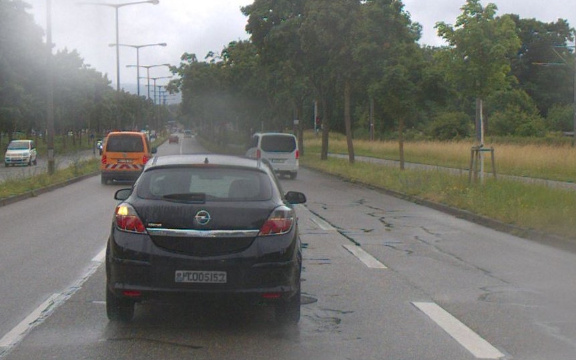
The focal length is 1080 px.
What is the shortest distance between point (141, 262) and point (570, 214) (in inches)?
509

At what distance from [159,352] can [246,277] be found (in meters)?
0.87

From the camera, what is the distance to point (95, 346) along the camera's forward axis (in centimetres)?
806

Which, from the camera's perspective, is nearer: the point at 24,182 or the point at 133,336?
the point at 133,336

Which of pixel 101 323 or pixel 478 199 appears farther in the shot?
pixel 478 199

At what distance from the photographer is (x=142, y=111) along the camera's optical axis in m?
37.1

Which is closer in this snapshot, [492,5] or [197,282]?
[197,282]

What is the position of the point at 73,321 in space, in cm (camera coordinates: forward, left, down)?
(918, 184, 115)

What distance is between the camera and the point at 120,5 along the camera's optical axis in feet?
235

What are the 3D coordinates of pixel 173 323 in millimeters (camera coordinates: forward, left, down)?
(8394, 896, 1065)

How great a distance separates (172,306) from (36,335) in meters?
1.09

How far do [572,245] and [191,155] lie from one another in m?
10.3

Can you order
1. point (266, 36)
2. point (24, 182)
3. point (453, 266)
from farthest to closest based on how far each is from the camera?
point (266, 36) > point (24, 182) > point (453, 266)

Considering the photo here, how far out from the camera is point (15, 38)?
76.3 metres

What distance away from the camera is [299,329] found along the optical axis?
27.4 ft

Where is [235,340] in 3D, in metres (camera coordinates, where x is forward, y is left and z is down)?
(8.27, 0.40, 1.17)

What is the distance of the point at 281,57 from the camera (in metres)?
64.6

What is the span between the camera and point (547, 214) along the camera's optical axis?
65.5 ft

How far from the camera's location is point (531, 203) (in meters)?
22.0

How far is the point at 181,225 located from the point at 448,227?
12.9m

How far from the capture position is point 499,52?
2905 centimetres

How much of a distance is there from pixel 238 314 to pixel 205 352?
1.23 ft

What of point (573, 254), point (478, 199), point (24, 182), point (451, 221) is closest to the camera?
point (573, 254)
